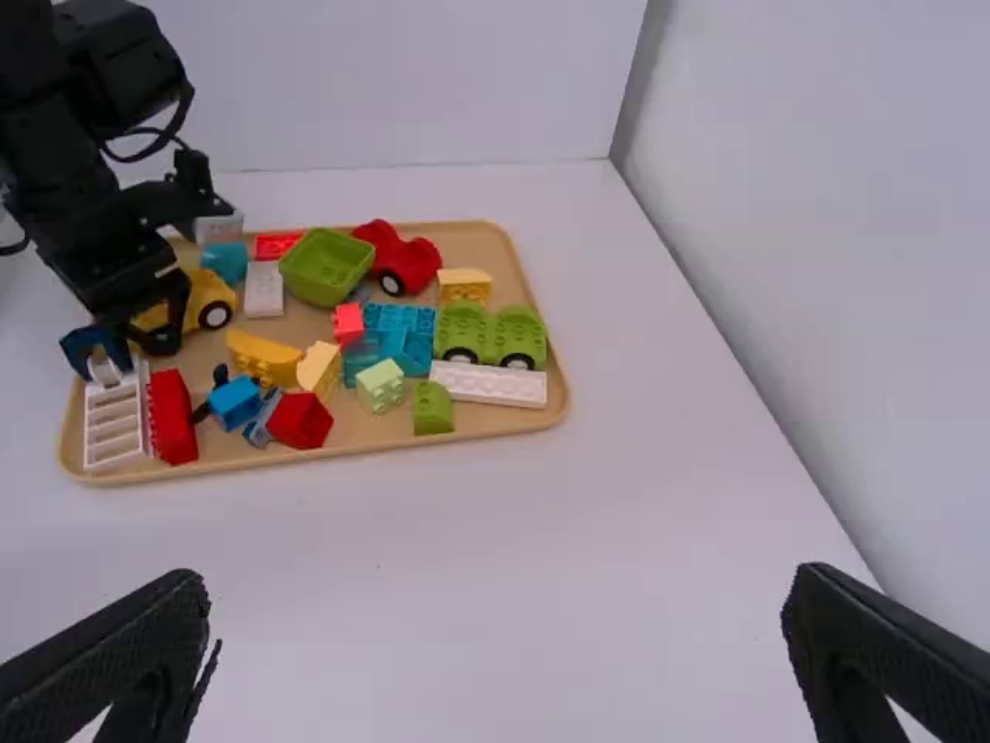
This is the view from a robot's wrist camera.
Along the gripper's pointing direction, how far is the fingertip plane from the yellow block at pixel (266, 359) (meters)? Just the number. 0.347
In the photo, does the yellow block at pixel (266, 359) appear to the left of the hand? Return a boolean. true
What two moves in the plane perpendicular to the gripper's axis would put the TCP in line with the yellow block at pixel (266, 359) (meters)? 0.176 to the left / 0.114 down
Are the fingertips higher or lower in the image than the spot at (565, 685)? higher
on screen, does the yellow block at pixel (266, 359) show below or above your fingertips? above
